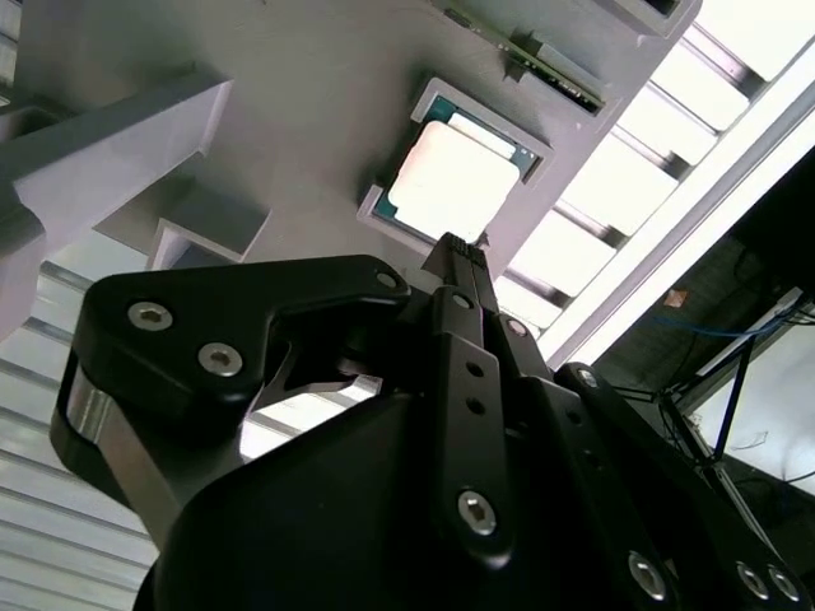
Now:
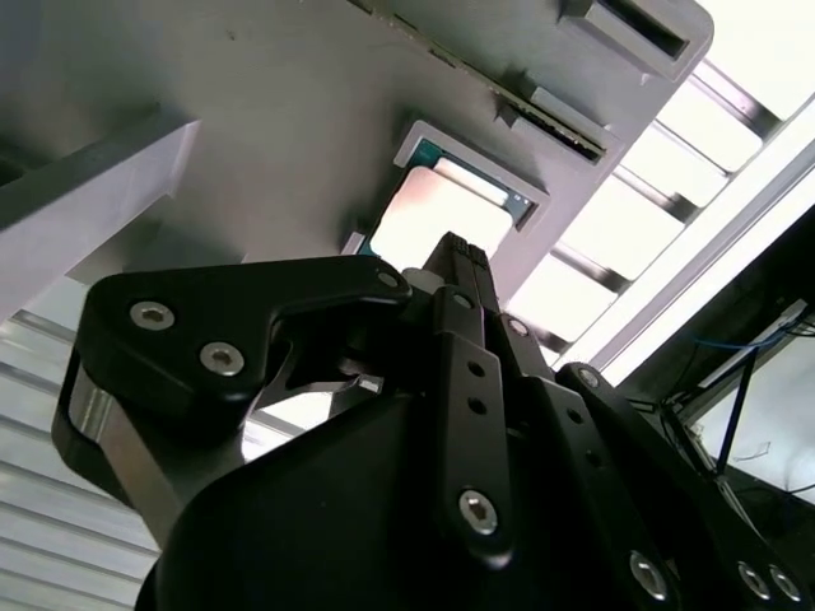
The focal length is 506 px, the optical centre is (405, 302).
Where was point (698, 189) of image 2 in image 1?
[690, 147]
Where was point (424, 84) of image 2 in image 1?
[439, 46]
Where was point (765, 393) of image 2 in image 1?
[762, 383]
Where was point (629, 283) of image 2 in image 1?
[627, 238]
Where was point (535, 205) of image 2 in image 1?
[540, 159]
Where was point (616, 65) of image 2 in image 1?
[615, 27]
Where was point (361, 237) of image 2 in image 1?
[379, 190]
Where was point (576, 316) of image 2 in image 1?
[577, 270]
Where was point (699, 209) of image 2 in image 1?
[692, 167]
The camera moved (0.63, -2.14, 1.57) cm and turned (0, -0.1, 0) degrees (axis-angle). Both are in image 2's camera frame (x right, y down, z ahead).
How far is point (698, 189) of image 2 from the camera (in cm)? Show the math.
Match in image 1: (690, 147)
Lens distortion: small
Without the rotation = (690, 147) rotated by (0, 0.1, 0) degrees = (691, 147)
Parallax in y = 147 − 189 = -42 px
Pixels from centre = 147 − 302 = -155 px
Depth = (focal length × move down − pixels from centre × move ahead) / parallax = (506 × (-2.14) − (-155) × 1.57) / (-42) = (-1082.84 − (-243.35)) / (-42) = -839.49 / (-42) = 20.0 cm
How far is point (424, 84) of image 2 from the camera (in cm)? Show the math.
Match in image 1: (439, 46)
Lens distortion: small
Without the rotation = (439, 46) rotated by (0, 0.1, 0) degrees = (440, 46)
Parallax in y = 46 − 84 = -38 px
Pixels from centre = 46 − 302 = -256 px
Depth = (focal length × move down − pixels from centre × move ahead) / parallax = (506 × (-2.14) − (-256) × 1.57) / (-38) = (-1082.84 − (-401.92)) / (-38) = -680.92 / (-38) = 17.9 cm
